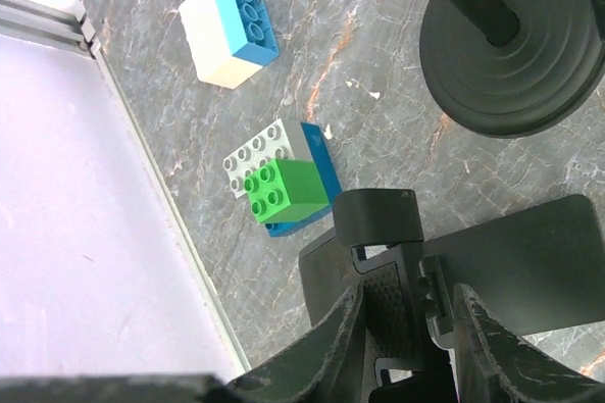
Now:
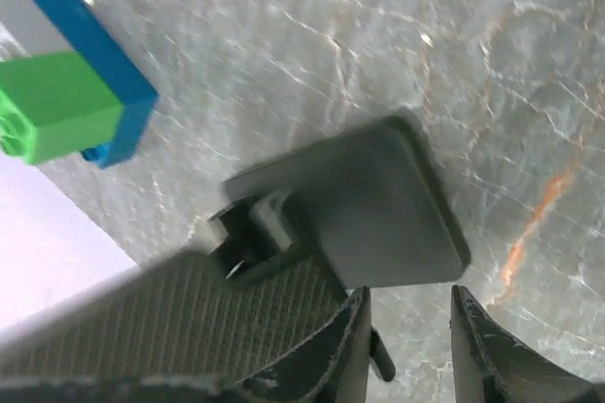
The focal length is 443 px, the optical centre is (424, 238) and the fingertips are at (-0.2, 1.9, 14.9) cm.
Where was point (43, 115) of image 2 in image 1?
[296, 197]
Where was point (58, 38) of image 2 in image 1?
[308, 153]
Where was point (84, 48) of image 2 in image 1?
[318, 163]
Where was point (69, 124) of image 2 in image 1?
[303, 206]
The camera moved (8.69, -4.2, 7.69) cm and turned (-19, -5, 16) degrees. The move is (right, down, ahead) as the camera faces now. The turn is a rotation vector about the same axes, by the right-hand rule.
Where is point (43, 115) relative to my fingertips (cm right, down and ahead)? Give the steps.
Match in image 1: (296, 197)
Lens distortion: small
Corrected for the turn = (296, 197) rotated by (19, 5, -16) degrees = (301, 78)
Disparity in x = 301 - 43 = 258 px
Pixels from centre = 301 - 424 = -123 px
Depth = (focal length * move right - pixels from centre * move ahead) / disparity = (443 * 8.69 - (-123) * 7.69) / 258 = (3849.67 - (-945.87)) / 258 = 4795.54 / 258 = 18.6 cm
Right of the camera ≈ -16.2 cm
Down from the camera ≈ -5.2 cm
Offset = (right, down, depth) - fingertips = (-16.2, -5.2, 18.6) - (-0.2, 1.9, 14.9) = (-16.0, -7.1, 3.7) cm
Would closing now pinch that exact spot? no
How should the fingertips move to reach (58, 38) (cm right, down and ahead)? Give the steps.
Match in image 1: (308, 153)
Lens distortion: small
Corrected for the turn = (308, 153) rotated by (19, 5, -16) degrees = (295, 25)
Disparity in x = 295 - 58 = 237 px
Pixels from centre = 295 - 424 = -129 px
Depth = (focal length * move right - pixels from centre * move ahead) / disparity = (443 * 8.69 - (-129) * 7.69) / 237 = (3849.67 - (-992.01)) / 237 = 4841.68 / 237 = 20.4 cm
Right of the camera ≈ -17.1 cm
Down from the camera ≈ -9.3 cm
Offset = (right, down, depth) - fingertips = (-17.1, -9.3, 20.4) - (-0.2, 1.9, 14.9) = (-16.9, -11.2, 5.5) cm
Would closing now pinch that exact spot? no
